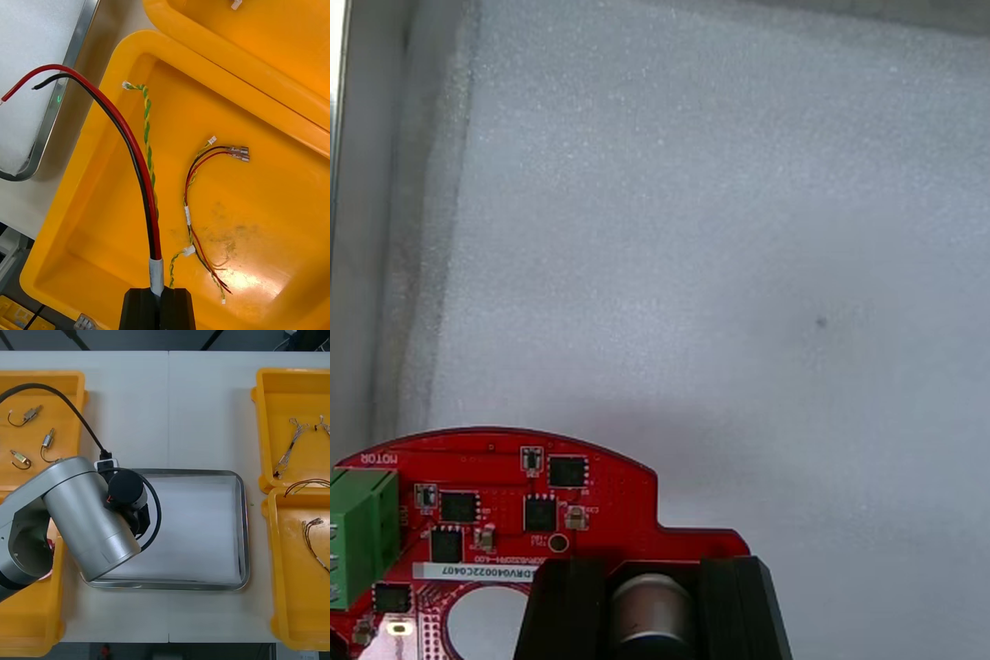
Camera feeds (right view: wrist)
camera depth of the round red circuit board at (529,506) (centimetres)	11.0
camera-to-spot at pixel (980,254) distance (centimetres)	15.7
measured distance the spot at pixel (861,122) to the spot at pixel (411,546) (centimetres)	13.5
